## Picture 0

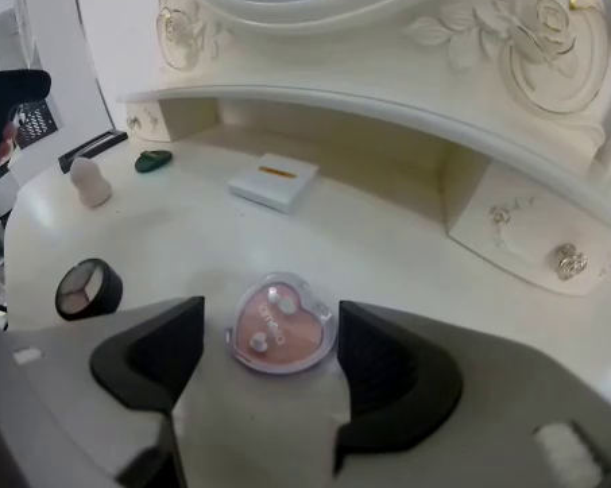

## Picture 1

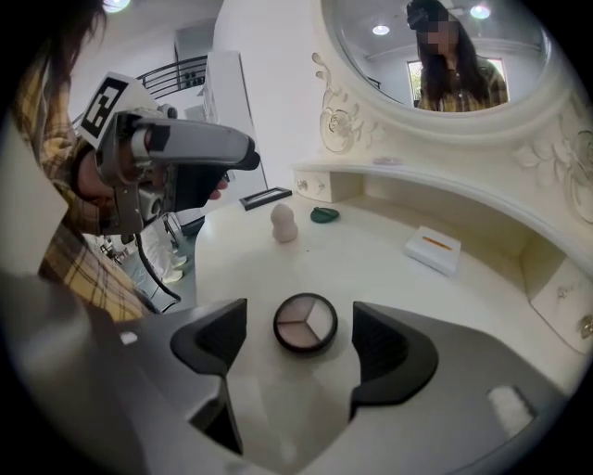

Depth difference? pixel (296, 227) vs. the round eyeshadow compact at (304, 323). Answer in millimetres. ~124 mm
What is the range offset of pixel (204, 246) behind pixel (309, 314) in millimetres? ~153 mm
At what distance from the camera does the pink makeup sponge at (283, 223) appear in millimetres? ~201 mm
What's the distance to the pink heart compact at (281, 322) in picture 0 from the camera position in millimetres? ~111 mm
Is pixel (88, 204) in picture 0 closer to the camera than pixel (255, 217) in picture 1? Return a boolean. true
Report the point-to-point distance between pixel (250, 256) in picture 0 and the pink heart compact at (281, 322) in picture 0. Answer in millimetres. ~51 mm
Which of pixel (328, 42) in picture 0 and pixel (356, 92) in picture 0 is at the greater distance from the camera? pixel (328, 42) in picture 0
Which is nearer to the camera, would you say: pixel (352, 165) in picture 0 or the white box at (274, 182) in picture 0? the white box at (274, 182) in picture 0
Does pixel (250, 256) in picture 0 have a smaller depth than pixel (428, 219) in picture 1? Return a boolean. true
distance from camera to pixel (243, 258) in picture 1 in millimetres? ~201 mm
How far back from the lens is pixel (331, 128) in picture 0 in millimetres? ~236 mm
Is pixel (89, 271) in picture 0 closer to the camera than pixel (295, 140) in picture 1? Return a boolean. true
